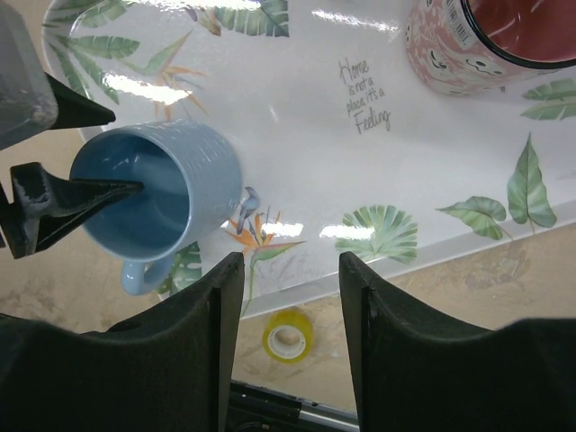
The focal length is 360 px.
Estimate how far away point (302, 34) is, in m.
0.27
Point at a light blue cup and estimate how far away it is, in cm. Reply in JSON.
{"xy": [184, 162], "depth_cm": 22.6}
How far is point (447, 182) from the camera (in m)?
0.29
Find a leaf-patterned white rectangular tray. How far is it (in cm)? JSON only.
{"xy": [373, 166], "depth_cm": 29.1}
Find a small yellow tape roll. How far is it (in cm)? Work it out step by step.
Location: (294, 323)
Edge pixels: (279, 360), (299, 312)
Size in the image = sqrt((299 - 279)**2 + (360 - 312)**2) = 52 px
Actual size ~ 5.0 cm
Distance = focal length * actual size / size in the image = 360 * 5.0 / 52 = 34.6 cm
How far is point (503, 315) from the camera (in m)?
0.32
